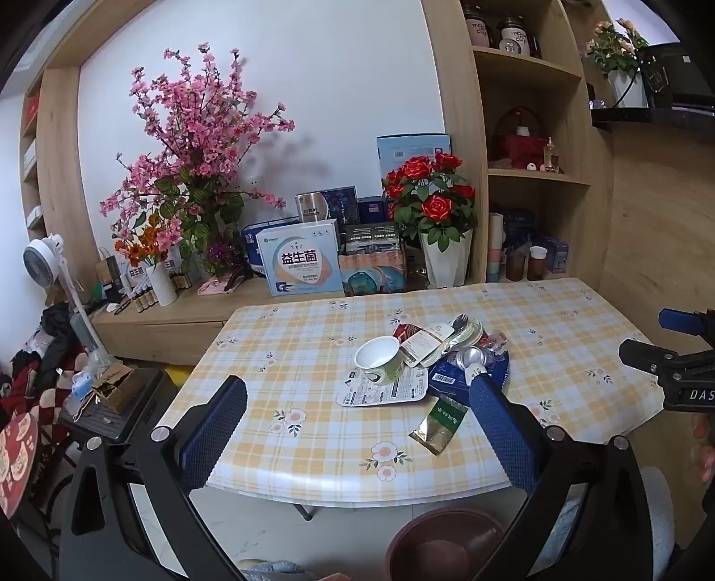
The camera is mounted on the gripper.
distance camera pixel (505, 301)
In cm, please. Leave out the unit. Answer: 70.4
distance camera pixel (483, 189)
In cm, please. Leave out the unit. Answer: 67.4
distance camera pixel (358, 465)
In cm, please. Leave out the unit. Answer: 36.0
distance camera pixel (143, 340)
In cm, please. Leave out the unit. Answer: 103.1
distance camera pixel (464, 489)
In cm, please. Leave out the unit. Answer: 30.1
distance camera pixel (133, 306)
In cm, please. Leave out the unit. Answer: 113.2
